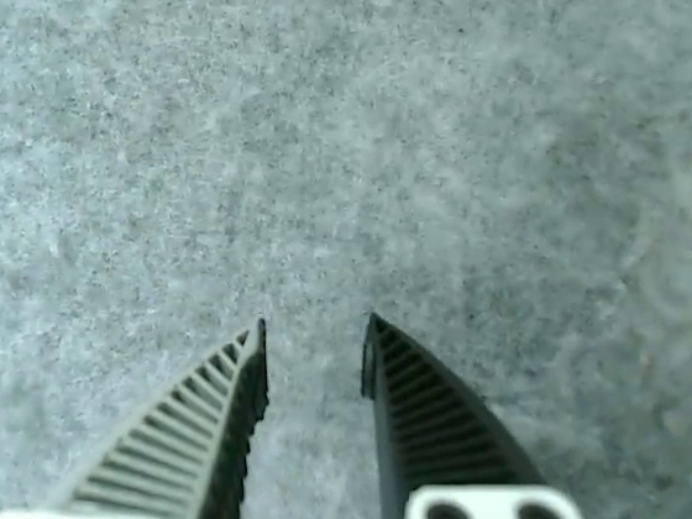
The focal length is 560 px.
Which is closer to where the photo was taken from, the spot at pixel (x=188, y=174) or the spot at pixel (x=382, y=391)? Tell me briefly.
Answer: The spot at pixel (x=382, y=391) is closer to the camera.
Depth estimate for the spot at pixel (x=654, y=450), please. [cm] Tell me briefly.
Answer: Its depth is about 16.0 centimeters.
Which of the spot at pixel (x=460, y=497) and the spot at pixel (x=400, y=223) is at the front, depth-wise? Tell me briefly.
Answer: The spot at pixel (x=460, y=497).
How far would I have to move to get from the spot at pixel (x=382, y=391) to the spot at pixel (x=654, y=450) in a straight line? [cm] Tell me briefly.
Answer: ~10.0 centimeters
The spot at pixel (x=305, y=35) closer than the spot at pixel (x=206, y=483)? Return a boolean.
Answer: False
